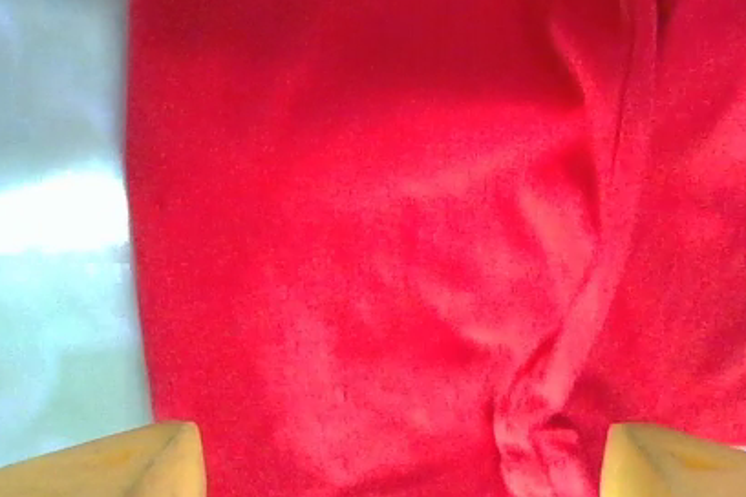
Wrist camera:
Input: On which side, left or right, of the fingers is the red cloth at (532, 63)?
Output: Hmm, right.
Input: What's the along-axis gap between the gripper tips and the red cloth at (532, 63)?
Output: Looks like 79 mm.
